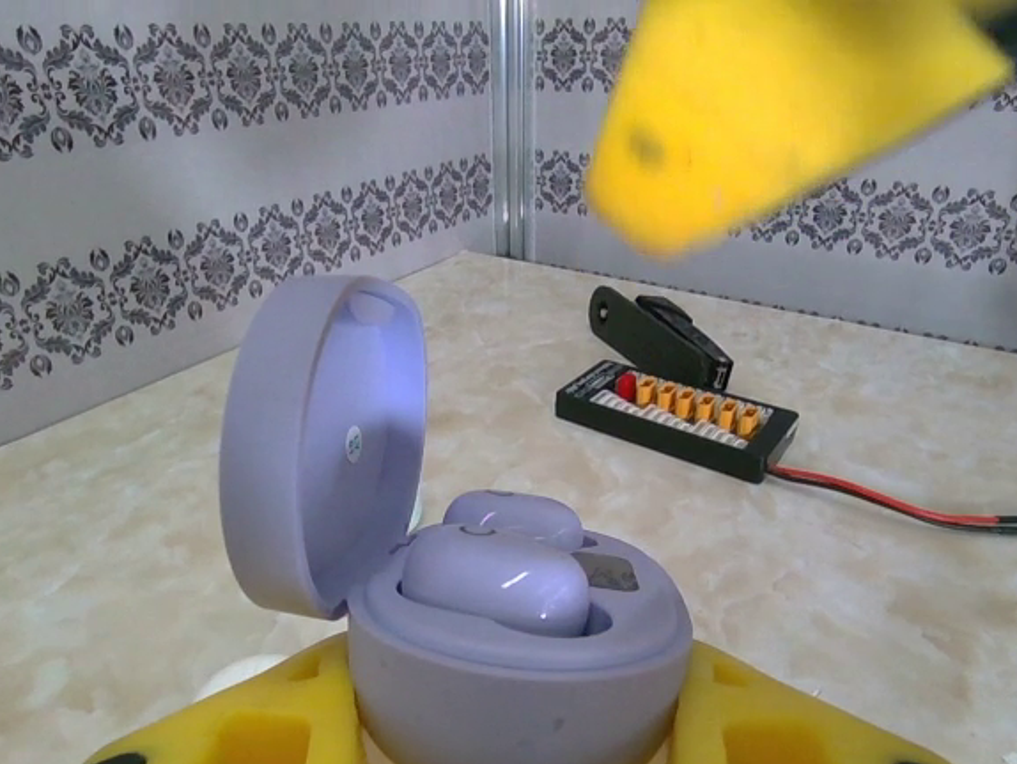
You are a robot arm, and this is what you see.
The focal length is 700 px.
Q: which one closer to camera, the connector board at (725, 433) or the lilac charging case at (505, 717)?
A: The lilac charging case.
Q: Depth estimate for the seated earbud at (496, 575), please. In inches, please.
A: 2.9 in.
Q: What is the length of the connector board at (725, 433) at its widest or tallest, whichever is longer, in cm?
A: 14.4 cm.
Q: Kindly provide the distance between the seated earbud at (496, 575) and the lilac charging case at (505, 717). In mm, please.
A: 15 mm.
